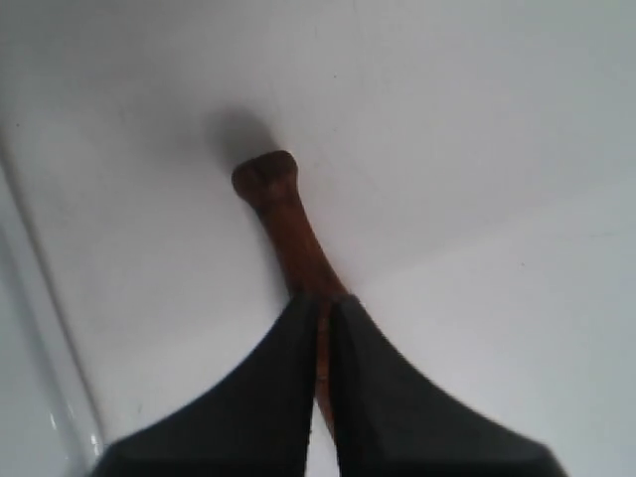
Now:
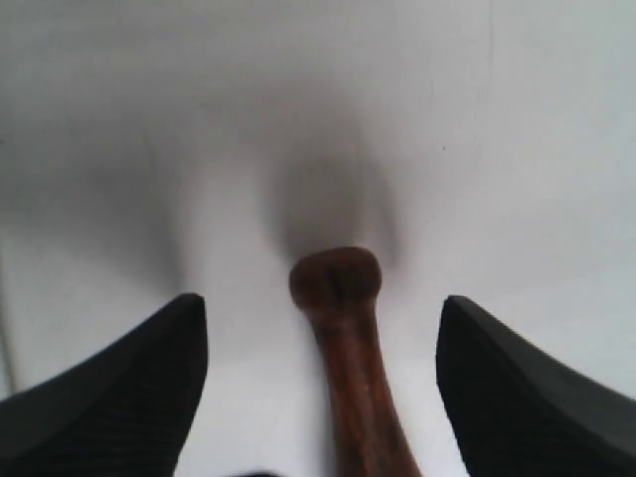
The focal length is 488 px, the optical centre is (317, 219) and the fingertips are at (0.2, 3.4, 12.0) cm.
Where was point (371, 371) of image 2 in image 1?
[299, 226]
